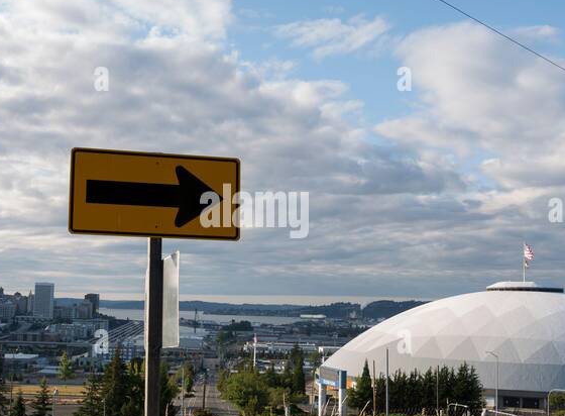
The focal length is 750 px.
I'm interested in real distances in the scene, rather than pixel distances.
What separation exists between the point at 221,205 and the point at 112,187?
0.79 metres

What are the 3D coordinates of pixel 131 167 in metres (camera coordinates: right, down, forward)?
(-1.04, -0.28, 5.15)

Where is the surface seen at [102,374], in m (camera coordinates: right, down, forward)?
(-11.69, 10.77, 47.49)

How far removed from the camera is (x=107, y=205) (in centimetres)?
504

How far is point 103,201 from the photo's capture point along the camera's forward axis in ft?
16.5

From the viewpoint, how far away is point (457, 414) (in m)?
57.5

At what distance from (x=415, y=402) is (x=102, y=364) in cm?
2956

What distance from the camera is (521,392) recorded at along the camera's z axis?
2936 inches

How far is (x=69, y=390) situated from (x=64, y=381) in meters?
2.58

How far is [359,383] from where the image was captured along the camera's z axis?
5159 centimetres

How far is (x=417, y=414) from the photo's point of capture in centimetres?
5565

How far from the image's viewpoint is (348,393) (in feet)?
192

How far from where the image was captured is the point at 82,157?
499cm

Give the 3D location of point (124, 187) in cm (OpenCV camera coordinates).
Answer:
(-108, -14, 510)

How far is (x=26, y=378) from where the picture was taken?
70149 millimetres
